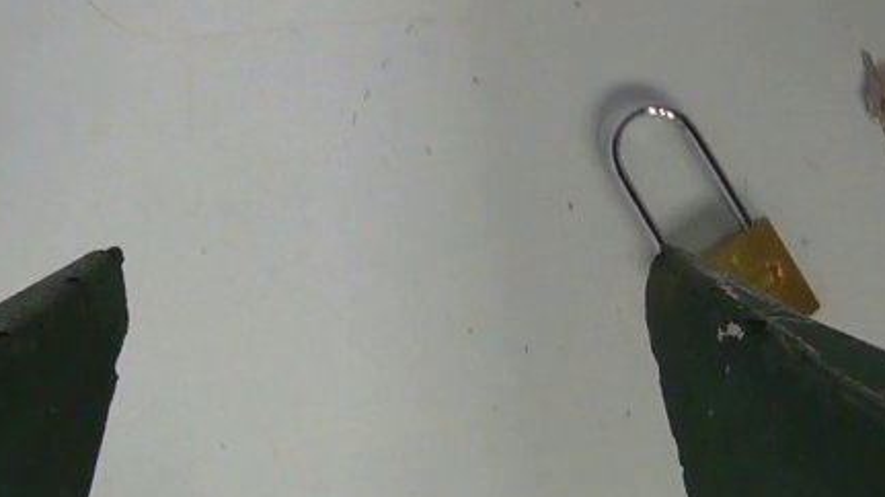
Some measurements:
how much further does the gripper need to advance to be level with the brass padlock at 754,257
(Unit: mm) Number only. 122
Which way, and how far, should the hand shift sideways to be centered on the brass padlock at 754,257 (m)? right: 0.151
